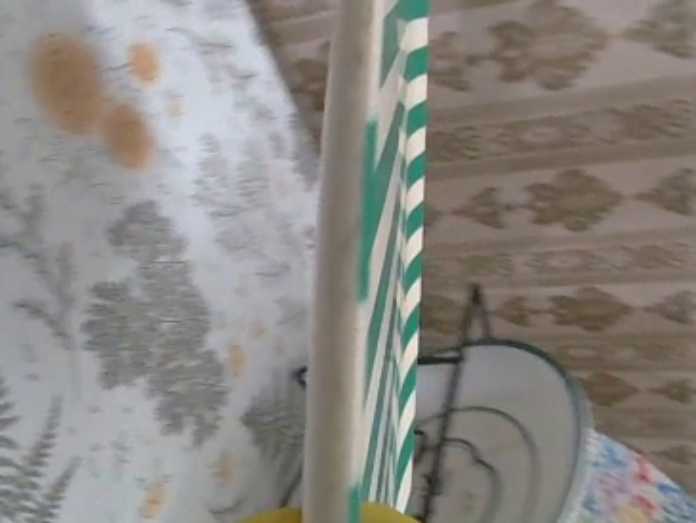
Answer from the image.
**Please compute the straight-line distance between the spot at pixel [655, 174] and the spot at pixel [258, 226]. Answer in centimetres. No need to be exact. Write numbers in words.**
Twenty-nine centimetres

**Please compute the straight-line distance between the spot at pixel [100, 457] and the spot at pixel [576, 12]. Answer in centimetres. No need to be exact. Write numbers in words.**
Thirty-six centimetres

**Please compute the straight-line distance between the spot at pixel [107, 170] and the spot at pixel [687, 96]. Answer in centimetres. No need to be exact. Write numbers in words.**
Thirty-six centimetres

**What's the depth to the spot at pixel [527, 4]? Answer in centimetres. No need to be exact. Write numbers in words.**
Forty-five centimetres

**Which is nearer to us in this shot, the spot at pixel [655, 174] or the spot at pixel [576, 12]?**
The spot at pixel [576, 12]

**Is the spot at pixel [687, 96] set back farther from the camera than the spot at pixel [100, 457]? (Y/N)**
Y

**How far does the camera sit from the spot at pixel [258, 226]? Answer in centimetres. No need to be exact. Write numbers in words.**
Forty-four centimetres

